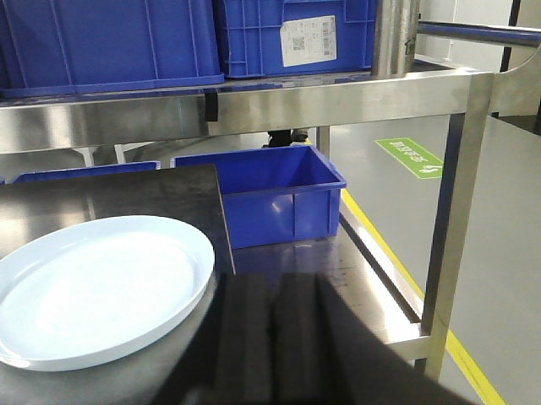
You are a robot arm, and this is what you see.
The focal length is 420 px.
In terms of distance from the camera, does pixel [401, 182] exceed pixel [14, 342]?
yes
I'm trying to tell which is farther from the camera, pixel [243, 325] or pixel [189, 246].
pixel [189, 246]
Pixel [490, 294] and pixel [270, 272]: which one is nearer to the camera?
pixel [270, 272]
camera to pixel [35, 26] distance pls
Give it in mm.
641 mm
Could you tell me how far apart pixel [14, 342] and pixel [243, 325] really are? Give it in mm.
266 mm
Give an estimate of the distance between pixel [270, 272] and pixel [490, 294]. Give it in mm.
966 mm
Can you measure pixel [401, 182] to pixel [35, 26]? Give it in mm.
2225 mm
